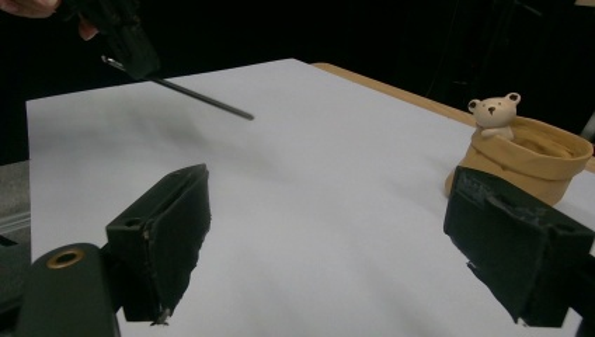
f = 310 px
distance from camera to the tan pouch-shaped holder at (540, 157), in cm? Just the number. 21.8
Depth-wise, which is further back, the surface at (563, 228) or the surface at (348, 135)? surface at (348, 135)
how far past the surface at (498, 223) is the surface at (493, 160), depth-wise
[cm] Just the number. 17.0
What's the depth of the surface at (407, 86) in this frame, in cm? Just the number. 160.8
